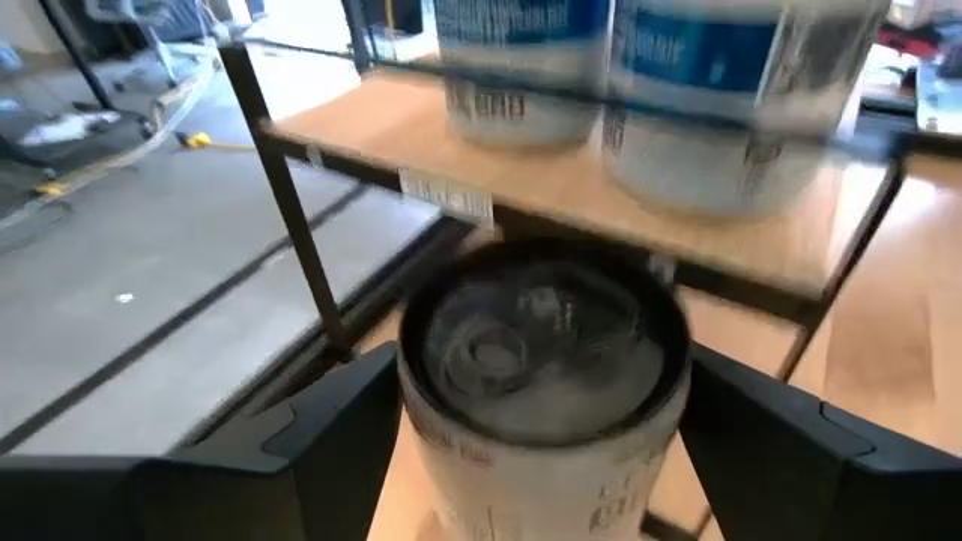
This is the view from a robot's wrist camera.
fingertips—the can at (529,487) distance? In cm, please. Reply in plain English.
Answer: From the end effector fingertips to the can at (529,487) it is 3.2 cm.
